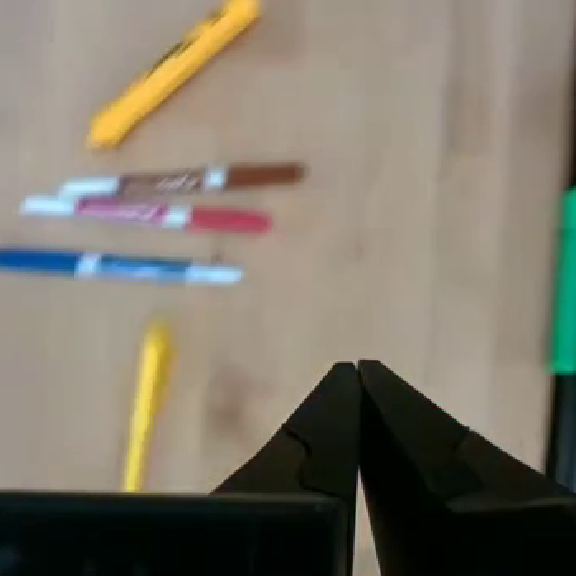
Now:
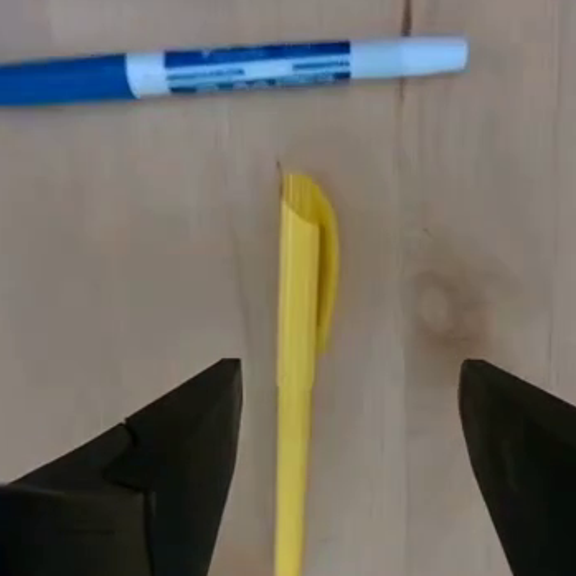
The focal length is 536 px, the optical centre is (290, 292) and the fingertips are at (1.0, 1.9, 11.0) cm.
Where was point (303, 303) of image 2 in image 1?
[149, 388]
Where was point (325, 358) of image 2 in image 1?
[158, 419]
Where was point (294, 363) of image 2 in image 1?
[141, 418]
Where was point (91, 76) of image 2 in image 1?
[57, 264]
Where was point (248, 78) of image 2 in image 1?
[138, 274]
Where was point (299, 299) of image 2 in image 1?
[147, 385]
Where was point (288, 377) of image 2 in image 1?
[136, 425]
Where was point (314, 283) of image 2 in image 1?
[155, 378]
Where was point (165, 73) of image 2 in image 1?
[98, 266]
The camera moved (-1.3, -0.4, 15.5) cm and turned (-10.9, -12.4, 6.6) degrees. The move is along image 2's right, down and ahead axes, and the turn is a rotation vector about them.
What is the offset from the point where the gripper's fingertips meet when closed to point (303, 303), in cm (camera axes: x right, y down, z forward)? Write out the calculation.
Same point in image 1: (149, 388)
Lens distortion: small, but the shift is too small to rely on once the turn is undone
Estimated depth ~ 14.6 cm
Right of the camera = (x - centre x) * depth / focal length = (303 - 290) * 14.6 / 536 = 0.4 cm
Down from the camera = (y - centre y) * depth / focal length = (303 - 292) * 14.6 / 536 = 0.3 cm
Offset = (right, down, depth) - fingertips = (0.4, 0.3, 14.6) - (1.0, 1.9, 11.0) = (-0.6, -1.6, 3.6) cm
Would the fingertips close on that exact spot? no
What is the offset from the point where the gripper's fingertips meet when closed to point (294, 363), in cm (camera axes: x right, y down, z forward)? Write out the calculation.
Same point in image 1: (141, 418)
Lens distortion: small
Without the rotation = (141, 418) rotated by (10.9, 12.4, -6.6) degrees = (272, 320)
Disparity in y = 320 - 363 = -43 px
Pixels from centre = 320 - 292 = 28 px
Depth = (focal length * move down - pixels from centre * move ahead) / disparity = (536 * (-0.4) - 28 * 15.5) / (-43) = (-214.4 - 434) / (-43) = -648.4 / (-43) = 15.1 cm
Right of the camera = (x - centre x) * depth / focal length = (294 - 290) * 15.1 / 536 = 0.1 cm
Down from the camera = (y - centre y) * depth / focal length = (363 - 292) * 15.1 / 536 = 2.0 cm
Offset = (right, down, depth) - fingertips = (0.1, 2.0, 15.1) - (1.0, 1.9, 11.0) = (-0.9, 0.1, 4.1) cm
Would the fingertips close on that exact spot? no
